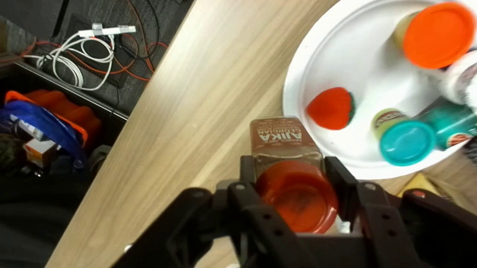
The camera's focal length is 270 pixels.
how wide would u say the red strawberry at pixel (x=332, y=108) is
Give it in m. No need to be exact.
0.05 meters.
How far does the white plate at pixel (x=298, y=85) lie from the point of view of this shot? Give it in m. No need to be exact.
0.29 meters.
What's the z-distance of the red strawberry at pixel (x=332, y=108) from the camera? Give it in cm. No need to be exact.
30 centimeters.
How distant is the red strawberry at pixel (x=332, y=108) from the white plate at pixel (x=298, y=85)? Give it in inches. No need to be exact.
2 inches.
